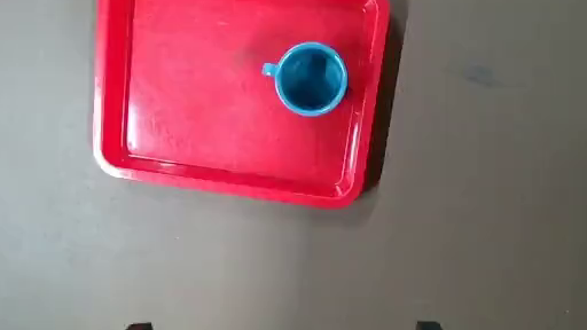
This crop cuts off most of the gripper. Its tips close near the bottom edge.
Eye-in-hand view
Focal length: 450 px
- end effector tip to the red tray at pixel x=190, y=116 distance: 0.44 metres
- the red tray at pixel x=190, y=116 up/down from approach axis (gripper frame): up: 0.08 metres
